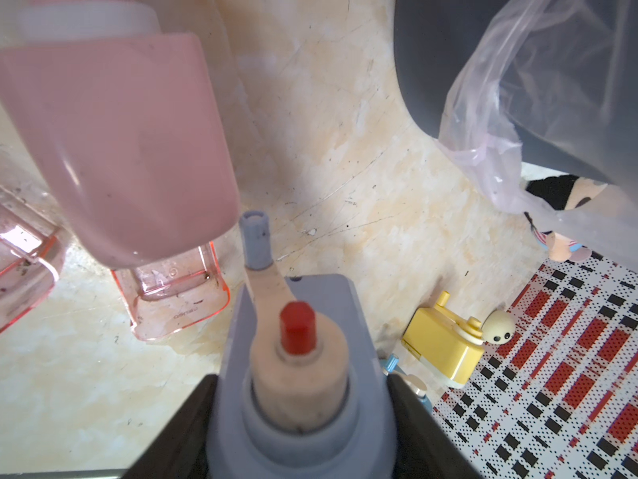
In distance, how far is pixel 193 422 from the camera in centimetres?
7.1

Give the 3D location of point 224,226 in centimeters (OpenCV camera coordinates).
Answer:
(-3.7, -0.5, 10.1)

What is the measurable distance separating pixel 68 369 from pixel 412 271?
337mm

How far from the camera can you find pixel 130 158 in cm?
7.5

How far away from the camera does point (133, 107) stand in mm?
72

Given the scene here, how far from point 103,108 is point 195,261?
125 millimetres

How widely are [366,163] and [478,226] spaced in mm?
255

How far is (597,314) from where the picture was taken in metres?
0.641

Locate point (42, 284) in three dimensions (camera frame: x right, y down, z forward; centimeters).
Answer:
(-13.7, 2.1, 12.3)

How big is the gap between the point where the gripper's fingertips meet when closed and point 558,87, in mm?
134

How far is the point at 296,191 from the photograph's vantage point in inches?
8.10

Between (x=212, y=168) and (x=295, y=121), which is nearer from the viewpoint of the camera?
(x=212, y=168)

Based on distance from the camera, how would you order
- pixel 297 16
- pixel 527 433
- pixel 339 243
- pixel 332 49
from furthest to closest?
pixel 527 433 → pixel 339 243 → pixel 332 49 → pixel 297 16

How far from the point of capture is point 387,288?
334 mm

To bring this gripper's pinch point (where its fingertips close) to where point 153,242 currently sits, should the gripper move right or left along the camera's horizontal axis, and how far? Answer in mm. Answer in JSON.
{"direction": "left", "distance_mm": 50}

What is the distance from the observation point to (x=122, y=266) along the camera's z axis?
0.087 metres

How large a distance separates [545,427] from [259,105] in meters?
0.811

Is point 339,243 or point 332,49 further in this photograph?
point 339,243

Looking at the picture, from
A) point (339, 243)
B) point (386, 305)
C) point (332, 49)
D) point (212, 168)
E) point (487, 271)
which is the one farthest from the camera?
point (487, 271)

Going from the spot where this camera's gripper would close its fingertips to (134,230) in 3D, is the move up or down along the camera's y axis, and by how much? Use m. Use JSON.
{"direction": "up", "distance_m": 0.052}

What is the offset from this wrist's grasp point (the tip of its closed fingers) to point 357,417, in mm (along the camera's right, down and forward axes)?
(16, -6, -24)

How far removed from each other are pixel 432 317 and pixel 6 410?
1.344 feet

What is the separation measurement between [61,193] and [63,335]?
134mm

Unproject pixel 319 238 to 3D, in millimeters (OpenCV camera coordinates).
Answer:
(0, -1, 239)

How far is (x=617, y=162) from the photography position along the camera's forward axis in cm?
8.5

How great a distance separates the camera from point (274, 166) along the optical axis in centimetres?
18.8
